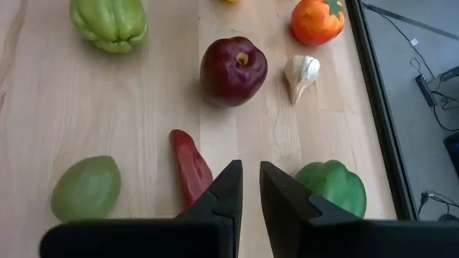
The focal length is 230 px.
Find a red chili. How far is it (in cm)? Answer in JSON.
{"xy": [191, 168], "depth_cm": 22.9}
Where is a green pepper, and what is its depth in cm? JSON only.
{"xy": [332, 187], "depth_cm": 23.8}
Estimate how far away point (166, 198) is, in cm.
24.1
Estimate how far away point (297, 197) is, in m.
0.070
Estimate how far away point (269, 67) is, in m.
0.344
